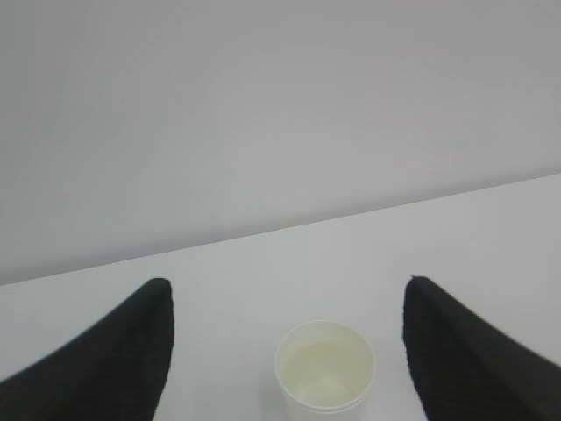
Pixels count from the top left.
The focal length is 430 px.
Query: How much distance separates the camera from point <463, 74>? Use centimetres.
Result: 53.6 centimetres, roughly.
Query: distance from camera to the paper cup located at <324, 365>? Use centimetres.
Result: I'd say 36.2 centimetres.
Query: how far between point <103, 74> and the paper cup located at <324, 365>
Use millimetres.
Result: Around 352 millimetres, point to point.
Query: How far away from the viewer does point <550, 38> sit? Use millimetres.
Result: Roughly 532 millimetres.
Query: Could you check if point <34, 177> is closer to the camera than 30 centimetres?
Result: No
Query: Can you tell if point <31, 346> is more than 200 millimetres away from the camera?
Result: Yes
